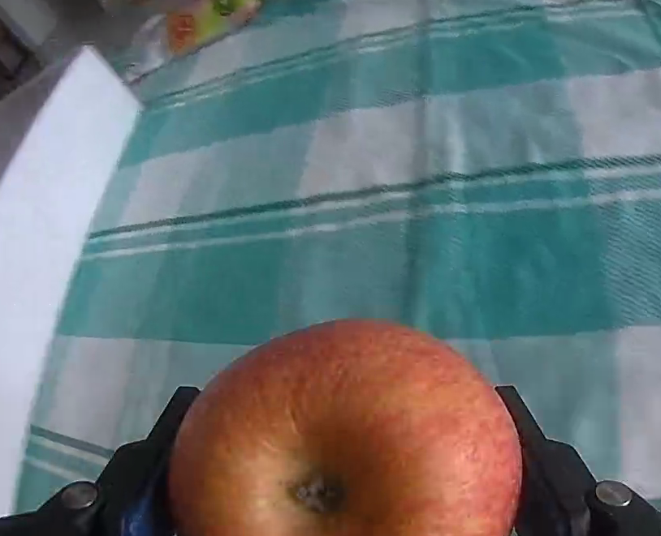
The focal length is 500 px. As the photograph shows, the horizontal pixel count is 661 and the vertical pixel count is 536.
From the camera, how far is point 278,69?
412mm

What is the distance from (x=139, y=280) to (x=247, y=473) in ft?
0.950

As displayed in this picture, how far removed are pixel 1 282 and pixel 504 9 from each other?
1.431 feet

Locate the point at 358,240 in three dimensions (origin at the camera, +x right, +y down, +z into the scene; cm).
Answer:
(1.5, -1.5, 27.4)

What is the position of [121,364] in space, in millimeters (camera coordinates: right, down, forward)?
(-137, 63, 303)

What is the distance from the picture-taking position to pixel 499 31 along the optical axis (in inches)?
12.77

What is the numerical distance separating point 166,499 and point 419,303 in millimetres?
174

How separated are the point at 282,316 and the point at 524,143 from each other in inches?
6.58

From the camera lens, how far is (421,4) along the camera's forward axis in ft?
1.254

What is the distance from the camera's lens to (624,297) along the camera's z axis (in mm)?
196

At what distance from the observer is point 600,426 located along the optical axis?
17.3 centimetres

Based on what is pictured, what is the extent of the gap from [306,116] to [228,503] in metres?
0.320

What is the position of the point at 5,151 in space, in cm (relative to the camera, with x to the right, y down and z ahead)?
(-41.4, -14.8, 52.6)

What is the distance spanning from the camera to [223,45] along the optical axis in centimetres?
48.9

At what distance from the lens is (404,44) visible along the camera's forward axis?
0.358m

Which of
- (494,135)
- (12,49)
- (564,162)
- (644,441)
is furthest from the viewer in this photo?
(12,49)

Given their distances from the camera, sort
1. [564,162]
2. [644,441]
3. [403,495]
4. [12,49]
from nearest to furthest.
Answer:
1. [403,495]
2. [644,441]
3. [564,162]
4. [12,49]

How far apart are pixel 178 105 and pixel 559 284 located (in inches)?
15.34

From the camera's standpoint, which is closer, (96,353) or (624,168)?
(624,168)

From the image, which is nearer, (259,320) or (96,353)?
(259,320)

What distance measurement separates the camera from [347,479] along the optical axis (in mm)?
76

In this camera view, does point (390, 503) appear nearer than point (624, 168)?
Yes

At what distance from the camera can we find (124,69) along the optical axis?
0.548 m
